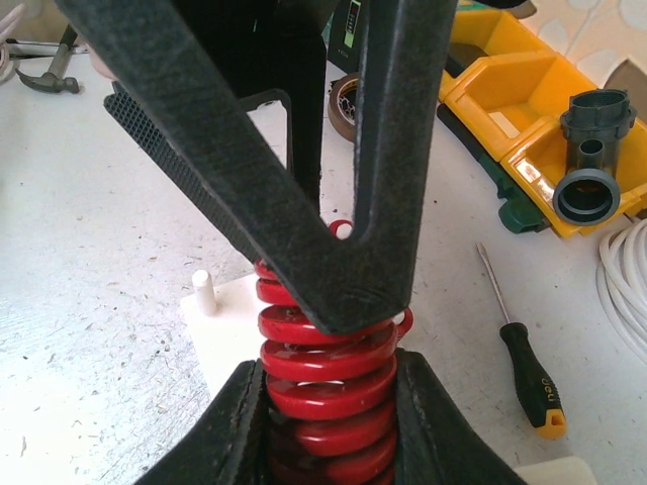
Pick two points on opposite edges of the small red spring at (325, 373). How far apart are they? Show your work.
Actual size ≈ 2.7 cm
Edges: (267, 373), (395, 373)
Apparent size = 395 − 267 = 128 px
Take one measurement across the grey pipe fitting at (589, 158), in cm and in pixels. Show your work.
Actual size ≈ 15.1 cm
Edges: (577, 225), (603, 89)
Apparent size = √((603 − 577)² + (225 − 89)²) = 138 px
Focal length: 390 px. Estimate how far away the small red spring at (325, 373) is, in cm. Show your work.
Distance = focal length × actual size ÷ apparent size = 390 × 2.7 ÷ 128 = 8.2 cm
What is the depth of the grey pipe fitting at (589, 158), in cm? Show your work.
Distance = focal length × actual size ÷ apparent size = 390 × 15.1 ÷ 138 = 42.7 cm
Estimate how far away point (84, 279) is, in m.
0.336
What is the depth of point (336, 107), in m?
0.484
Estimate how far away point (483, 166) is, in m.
0.498
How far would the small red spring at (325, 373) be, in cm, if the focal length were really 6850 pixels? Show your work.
Distance = focal length × actual size ÷ apparent size = 6850 × 2.7 ÷ 128 = 144.5 cm
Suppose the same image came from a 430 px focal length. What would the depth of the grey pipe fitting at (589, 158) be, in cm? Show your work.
Distance = focal length × actual size ÷ apparent size = 430 × 15.1 ÷ 138 = 47.1 cm
